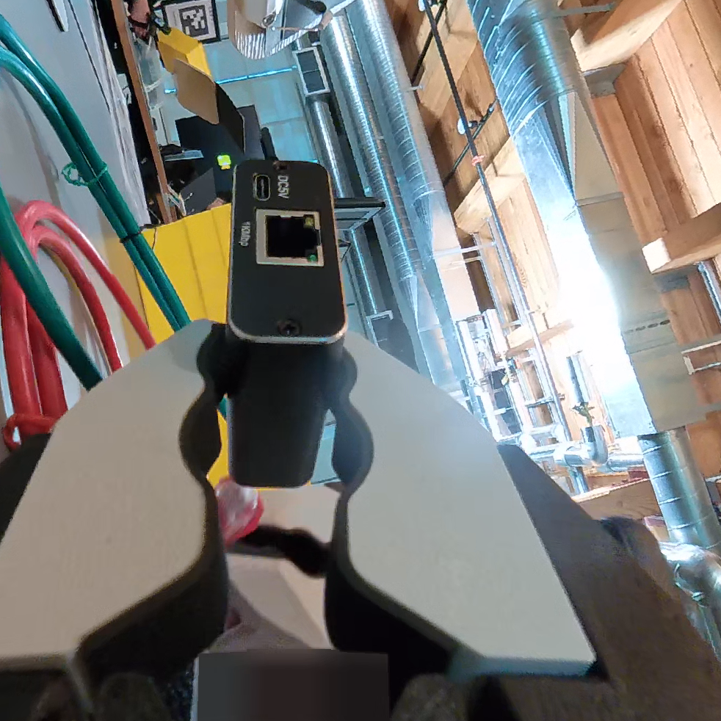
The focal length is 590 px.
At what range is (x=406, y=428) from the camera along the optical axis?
0.097m

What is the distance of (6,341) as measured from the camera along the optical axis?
13.5 cm

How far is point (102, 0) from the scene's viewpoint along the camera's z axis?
2267 mm

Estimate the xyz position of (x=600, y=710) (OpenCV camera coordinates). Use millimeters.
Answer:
(23, 35, 61)

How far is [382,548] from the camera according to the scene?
7.5 centimetres

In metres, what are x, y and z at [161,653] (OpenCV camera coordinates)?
(-0.024, 0.035, 0.066)

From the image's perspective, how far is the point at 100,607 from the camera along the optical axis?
6.3 centimetres

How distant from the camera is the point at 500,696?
62mm

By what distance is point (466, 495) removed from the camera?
0.085 metres

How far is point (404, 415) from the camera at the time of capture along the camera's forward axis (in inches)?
3.93

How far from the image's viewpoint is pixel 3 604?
63 mm
